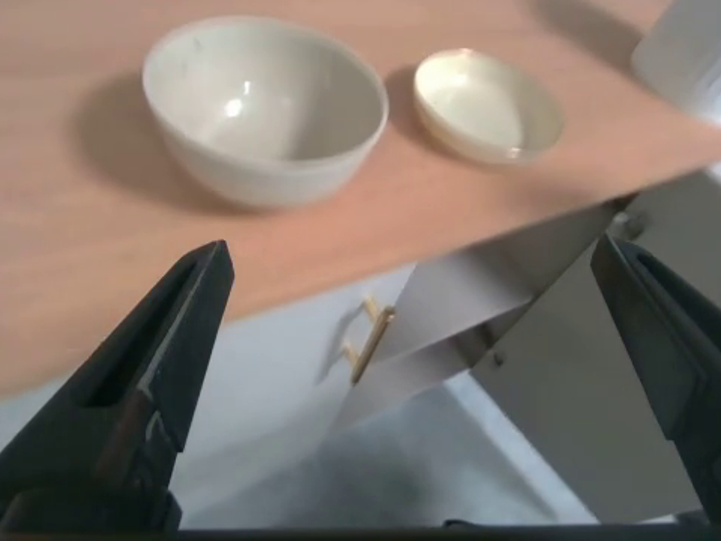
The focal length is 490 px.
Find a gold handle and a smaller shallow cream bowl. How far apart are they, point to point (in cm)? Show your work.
Gold handle: pixel (382, 316), depth ≈ 45.7 cm
Smaller shallow cream bowl: pixel (488, 111), depth ≈ 47.0 cm
Difference in the image plane ≈ 22.0 cm
Depth difference = 47.0 - 45.7 = 1.3 cm
Distance = √(difference in the image plane² + depth difference²) = √(22.0² + 1.3²) = 22.0 cm
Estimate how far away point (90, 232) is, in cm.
29.5
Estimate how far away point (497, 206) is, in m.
0.412
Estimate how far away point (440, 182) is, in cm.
40.3
